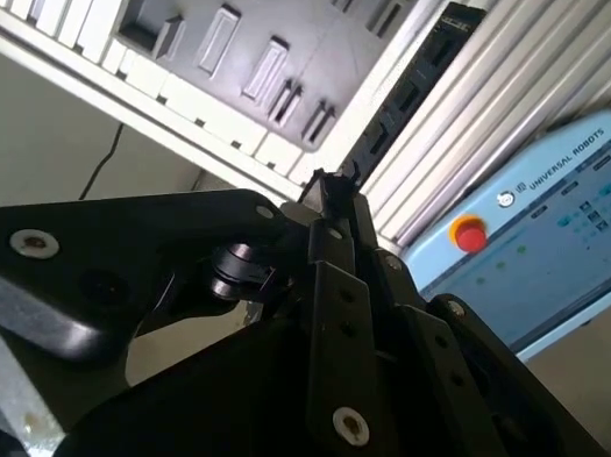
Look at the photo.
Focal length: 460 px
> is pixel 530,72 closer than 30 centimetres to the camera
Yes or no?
No
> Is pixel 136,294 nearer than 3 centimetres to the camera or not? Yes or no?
No
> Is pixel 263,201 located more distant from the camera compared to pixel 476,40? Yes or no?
No
